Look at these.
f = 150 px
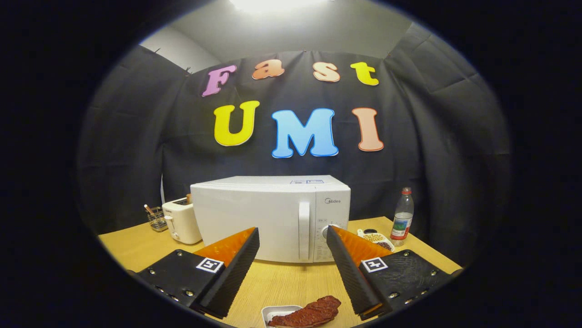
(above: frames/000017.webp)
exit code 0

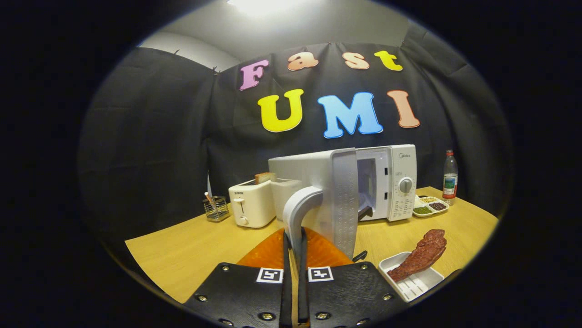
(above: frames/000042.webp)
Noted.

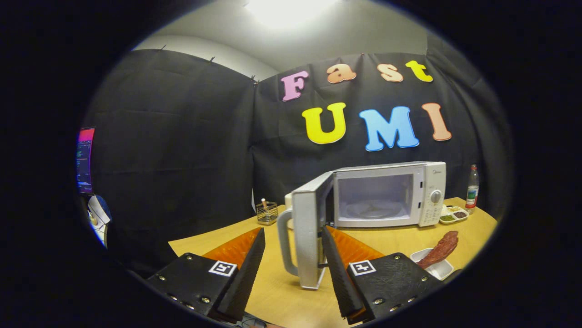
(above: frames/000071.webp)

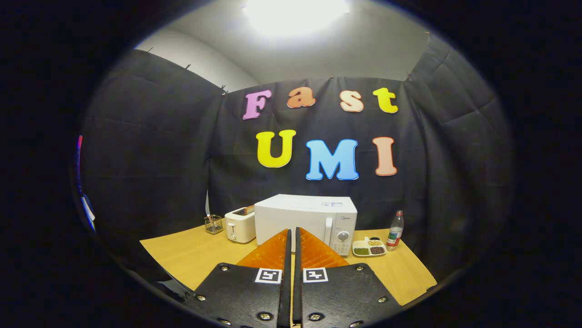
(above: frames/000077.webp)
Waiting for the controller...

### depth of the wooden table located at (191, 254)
39.8 cm

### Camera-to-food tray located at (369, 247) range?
49.3 cm

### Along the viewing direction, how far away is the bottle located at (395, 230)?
44.2 cm

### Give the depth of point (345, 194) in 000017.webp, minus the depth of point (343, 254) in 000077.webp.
-18.0 cm

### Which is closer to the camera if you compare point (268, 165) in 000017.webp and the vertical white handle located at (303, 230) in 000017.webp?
the vertical white handle located at (303, 230) in 000017.webp

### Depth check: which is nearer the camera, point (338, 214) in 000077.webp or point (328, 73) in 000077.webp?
point (338, 214) in 000077.webp

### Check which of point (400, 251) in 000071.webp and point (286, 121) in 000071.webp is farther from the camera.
point (286, 121) in 000071.webp

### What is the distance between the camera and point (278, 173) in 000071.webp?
107.1 cm

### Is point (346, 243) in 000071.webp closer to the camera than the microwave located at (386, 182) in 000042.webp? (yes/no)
yes

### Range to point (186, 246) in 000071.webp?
37.5 cm

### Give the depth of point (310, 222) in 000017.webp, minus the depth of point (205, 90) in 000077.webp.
-74.8 cm

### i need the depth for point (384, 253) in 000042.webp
21.9 cm

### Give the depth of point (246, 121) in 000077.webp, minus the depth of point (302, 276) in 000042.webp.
109.5 cm

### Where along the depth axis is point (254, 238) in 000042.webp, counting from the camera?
36.4 cm

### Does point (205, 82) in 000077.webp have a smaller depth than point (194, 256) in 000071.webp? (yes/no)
no

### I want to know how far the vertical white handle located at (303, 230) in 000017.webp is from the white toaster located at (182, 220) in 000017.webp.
36.7 cm

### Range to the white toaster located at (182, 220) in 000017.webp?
33.1 cm

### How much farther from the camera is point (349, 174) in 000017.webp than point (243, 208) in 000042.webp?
29.3 cm

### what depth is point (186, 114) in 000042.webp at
78.8 cm

